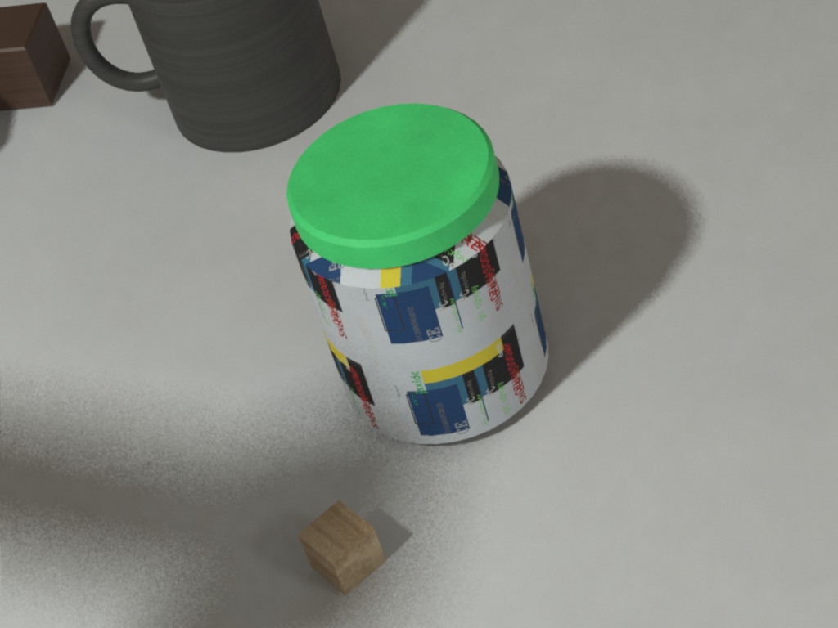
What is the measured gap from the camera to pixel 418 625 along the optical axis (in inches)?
26.21

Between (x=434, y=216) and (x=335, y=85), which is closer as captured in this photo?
(x=434, y=216)

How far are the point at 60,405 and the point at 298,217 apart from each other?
0.188m

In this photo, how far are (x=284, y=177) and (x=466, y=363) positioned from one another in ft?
0.715

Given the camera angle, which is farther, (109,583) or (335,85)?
(335,85)

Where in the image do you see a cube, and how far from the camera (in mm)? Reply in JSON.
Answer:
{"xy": [342, 547], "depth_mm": 672}

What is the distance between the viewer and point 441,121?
2.246 feet

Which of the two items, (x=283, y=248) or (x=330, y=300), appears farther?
(x=283, y=248)

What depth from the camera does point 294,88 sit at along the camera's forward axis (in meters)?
0.873

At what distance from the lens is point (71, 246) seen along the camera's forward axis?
866mm

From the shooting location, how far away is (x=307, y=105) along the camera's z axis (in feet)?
2.903

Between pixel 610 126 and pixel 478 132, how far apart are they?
0.603ft

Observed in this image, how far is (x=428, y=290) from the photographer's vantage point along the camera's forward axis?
2.156ft

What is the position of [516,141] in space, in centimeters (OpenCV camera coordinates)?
(4.8, -8.4, 85.1)

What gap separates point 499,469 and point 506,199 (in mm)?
114

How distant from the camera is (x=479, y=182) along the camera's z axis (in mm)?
655

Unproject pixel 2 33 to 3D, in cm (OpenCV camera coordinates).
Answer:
(-22.3, -15.0, 93.7)

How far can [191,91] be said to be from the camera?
0.868 meters
